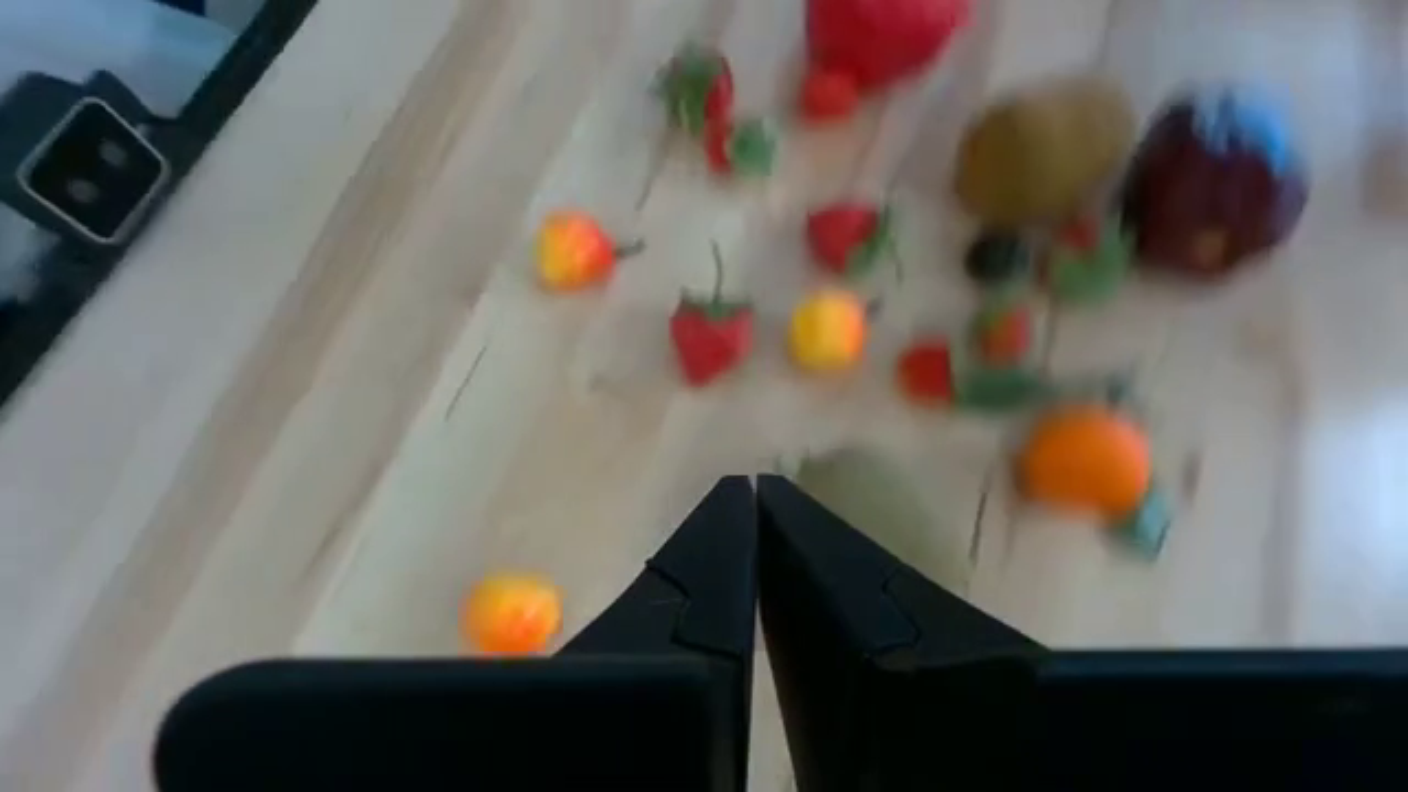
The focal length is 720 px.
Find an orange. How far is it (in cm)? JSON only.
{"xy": [1083, 460], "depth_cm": 25.9}
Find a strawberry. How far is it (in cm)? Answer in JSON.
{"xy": [848, 227], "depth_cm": 29.2}
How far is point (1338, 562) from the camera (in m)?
0.290
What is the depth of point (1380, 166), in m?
0.363
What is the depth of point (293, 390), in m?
0.278
